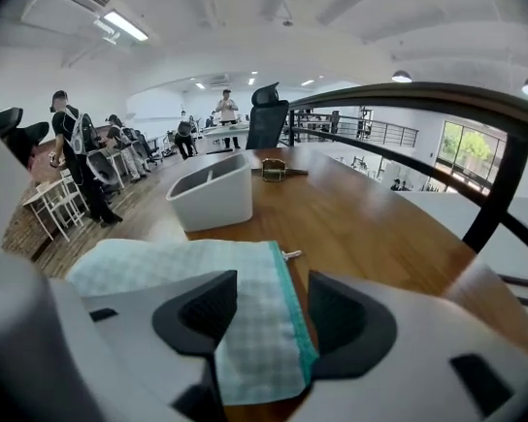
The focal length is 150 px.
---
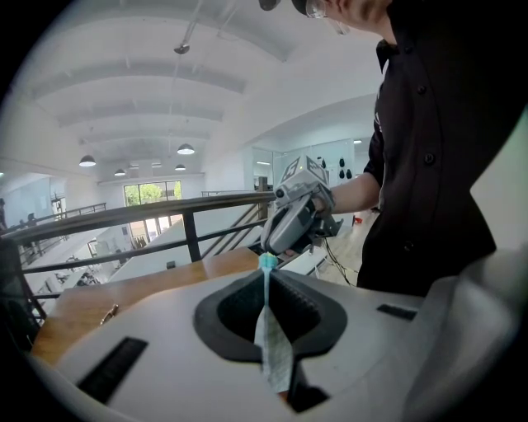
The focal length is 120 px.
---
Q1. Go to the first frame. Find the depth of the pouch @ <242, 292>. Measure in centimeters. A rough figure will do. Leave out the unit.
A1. 12

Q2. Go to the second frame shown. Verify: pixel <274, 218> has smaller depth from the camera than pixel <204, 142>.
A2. Yes

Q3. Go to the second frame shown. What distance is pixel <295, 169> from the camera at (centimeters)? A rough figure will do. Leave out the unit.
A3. 21

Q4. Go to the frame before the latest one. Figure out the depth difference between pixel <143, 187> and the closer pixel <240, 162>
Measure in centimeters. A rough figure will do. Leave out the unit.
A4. 209

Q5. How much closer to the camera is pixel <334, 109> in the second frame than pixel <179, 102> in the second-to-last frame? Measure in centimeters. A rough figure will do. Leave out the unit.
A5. 298

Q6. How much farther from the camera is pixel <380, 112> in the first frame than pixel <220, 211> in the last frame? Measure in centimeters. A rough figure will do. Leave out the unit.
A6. 141

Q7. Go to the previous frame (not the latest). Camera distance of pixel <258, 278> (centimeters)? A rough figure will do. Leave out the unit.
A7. 14

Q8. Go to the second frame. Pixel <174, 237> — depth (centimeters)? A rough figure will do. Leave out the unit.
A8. 175

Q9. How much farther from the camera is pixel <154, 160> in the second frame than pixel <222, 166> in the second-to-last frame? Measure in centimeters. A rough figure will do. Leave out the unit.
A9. 372

